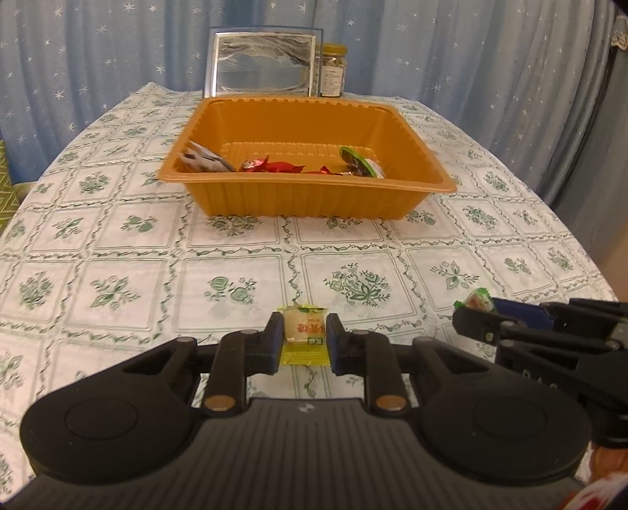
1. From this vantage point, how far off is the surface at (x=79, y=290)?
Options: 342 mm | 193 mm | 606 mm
193 mm
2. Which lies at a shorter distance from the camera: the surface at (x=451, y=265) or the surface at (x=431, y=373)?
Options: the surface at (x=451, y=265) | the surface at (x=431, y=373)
the surface at (x=431, y=373)
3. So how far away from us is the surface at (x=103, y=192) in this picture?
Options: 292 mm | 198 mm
292 mm
